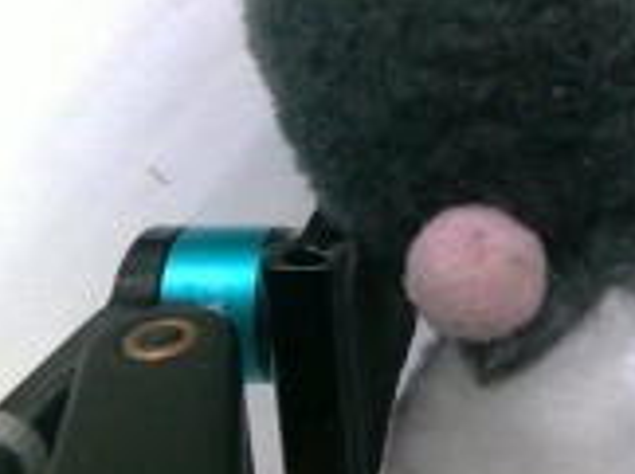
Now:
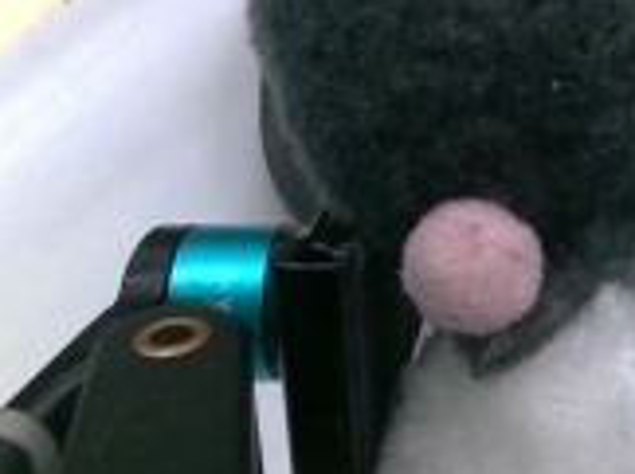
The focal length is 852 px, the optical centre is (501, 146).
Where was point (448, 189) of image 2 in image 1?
moved
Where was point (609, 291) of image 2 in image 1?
moved
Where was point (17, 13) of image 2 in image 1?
out of view
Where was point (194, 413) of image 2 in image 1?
on the gripper
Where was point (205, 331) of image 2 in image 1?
on the gripper
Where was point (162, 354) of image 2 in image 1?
on the gripper
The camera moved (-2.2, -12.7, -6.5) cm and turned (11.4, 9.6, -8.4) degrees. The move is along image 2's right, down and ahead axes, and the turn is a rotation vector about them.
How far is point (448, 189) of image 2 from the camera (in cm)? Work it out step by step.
Same point in image 1: it moved, so can't triangulate
Estimated depth ≈ 7.3 cm
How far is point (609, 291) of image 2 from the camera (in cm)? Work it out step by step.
Same point in image 1: it moved, so can't triangulate
Estimated depth ≈ 7.2 cm
